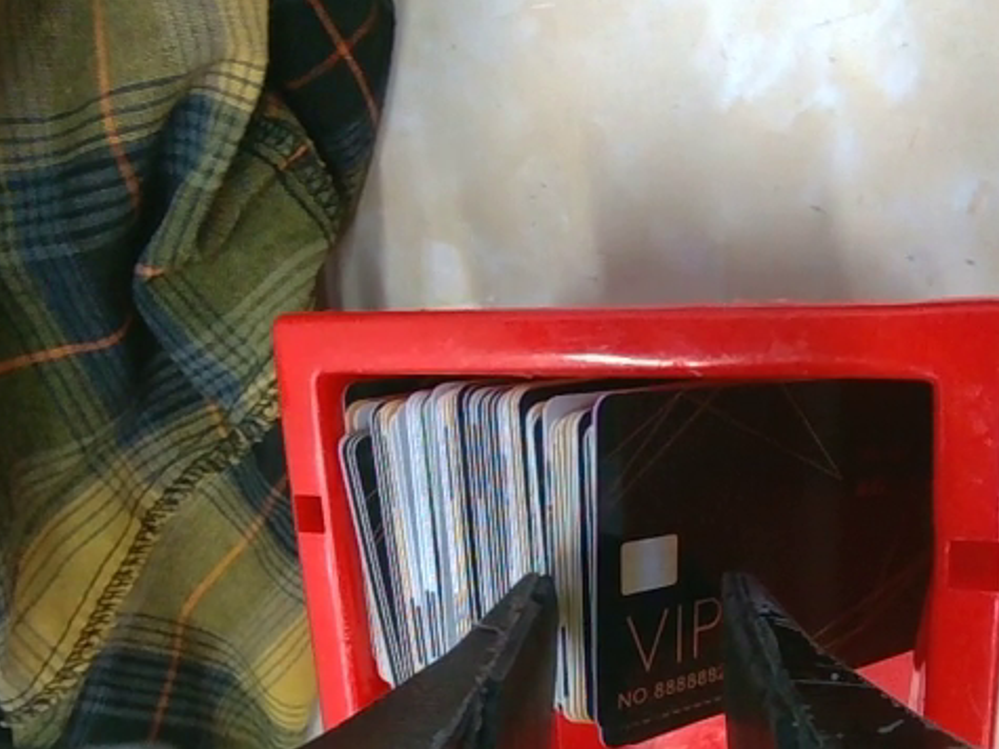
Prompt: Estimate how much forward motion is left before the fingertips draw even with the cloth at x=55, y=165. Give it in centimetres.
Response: 7.6 centimetres

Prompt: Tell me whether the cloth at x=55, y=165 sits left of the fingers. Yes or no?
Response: yes

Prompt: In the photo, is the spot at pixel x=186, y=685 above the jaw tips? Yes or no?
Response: no

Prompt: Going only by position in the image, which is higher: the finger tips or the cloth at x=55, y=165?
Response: the cloth at x=55, y=165

